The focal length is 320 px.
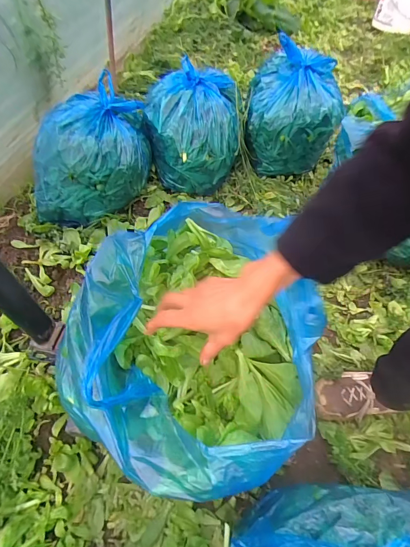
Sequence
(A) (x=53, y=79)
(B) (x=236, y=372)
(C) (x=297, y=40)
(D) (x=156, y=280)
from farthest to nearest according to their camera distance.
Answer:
1. (C) (x=297, y=40)
2. (A) (x=53, y=79)
3. (D) (x=156, y=280)
4. (B) (x=236, y=372)

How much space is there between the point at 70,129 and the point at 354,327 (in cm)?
92.5

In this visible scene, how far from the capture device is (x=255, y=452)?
0.386 m

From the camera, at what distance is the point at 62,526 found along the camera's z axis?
604 millimetres

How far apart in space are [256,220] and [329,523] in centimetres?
47.7

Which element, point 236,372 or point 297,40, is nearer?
point 236,372

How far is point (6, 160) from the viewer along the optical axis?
110.8cm

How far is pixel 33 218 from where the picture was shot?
3.276 ft

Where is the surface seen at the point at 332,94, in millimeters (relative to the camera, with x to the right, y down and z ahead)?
(419, -586, 1065)

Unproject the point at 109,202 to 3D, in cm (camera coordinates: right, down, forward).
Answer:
(-28.7, -21.3, 97.6)

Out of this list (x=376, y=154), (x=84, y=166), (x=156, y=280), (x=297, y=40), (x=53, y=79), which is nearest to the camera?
(x=376, y=154)

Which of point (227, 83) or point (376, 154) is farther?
point (227, 83)

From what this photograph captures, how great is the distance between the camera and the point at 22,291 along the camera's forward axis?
582mm

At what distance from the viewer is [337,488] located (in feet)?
1.878

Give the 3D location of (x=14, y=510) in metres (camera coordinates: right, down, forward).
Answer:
(-0.362, 0.448, 0.616)

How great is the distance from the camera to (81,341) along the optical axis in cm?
54.4

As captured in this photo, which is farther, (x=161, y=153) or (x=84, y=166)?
(x=161, y=153)

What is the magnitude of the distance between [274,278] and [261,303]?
3.2cm

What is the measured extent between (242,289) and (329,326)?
59.0cm

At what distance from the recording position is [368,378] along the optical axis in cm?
74.4

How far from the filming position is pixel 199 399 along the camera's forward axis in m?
0.516

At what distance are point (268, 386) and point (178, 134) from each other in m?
0.794

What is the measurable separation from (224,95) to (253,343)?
0.882 m
